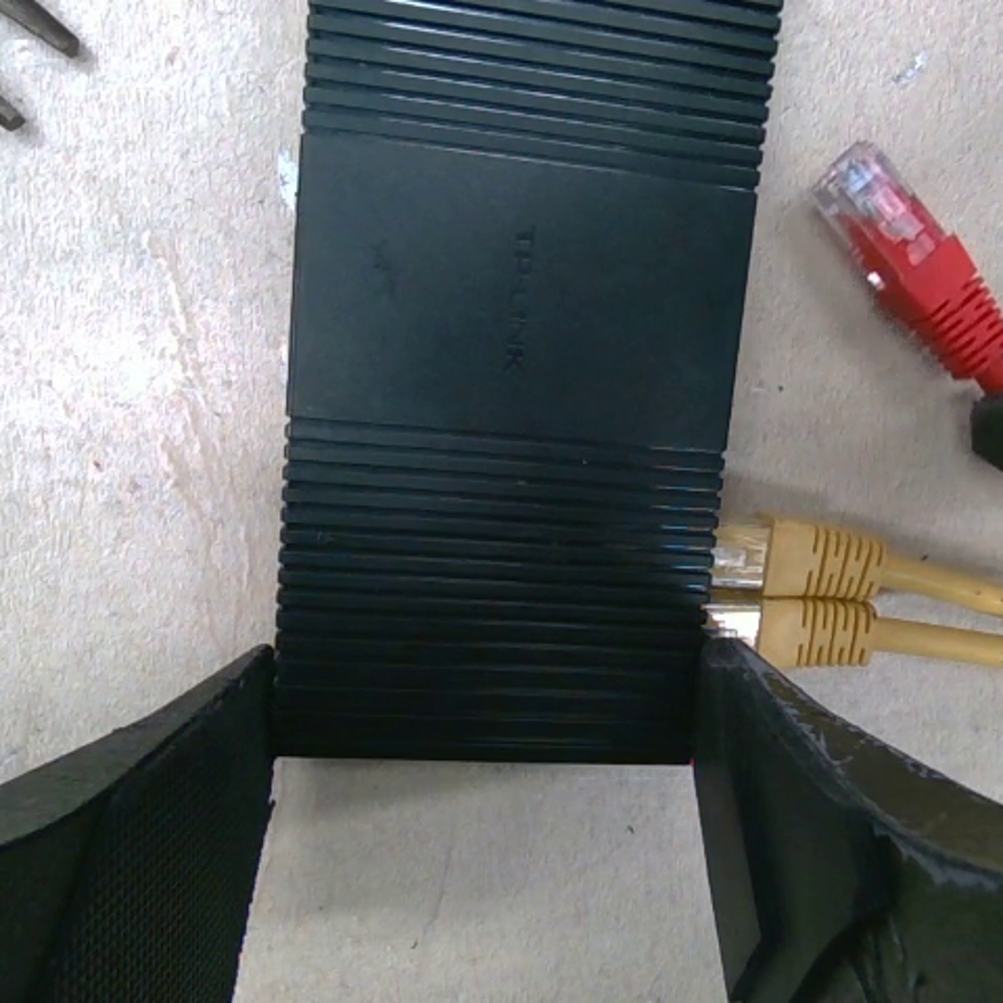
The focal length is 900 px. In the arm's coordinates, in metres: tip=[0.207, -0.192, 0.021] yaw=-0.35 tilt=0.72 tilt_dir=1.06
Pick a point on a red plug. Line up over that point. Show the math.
Red plug: pixel (916, 262)
Spot straight below the gripper: (503, 656)
Error right in the image ~ 0.067 m
Error up in the image ~ 0.065 m
Image right, in the arm's axes = (cos(yaw), sin(yaw)) = (cos(-0.35), sin(-0.35)) = (0.939, -0.343)
Image up, in the arm's axes = (-sin(yaw), cos(yaw)) = (0.343, 0.939)
Move = error right * image right + error up * image up = 0.067 * (0.939, -0.343) + 0.065 * (0.343, 0.939) = (0.085, 0.038) m
Target = tip + move = (0.207, -0.192) + (0.085, 0.038) = (0.292, -0.154) m
Distance to move = sqrt(0.085**2 + 0.038**2) = 0.093 m
Lined up before the move (within 0.02 m)? 0.093 >= 0.02, so no
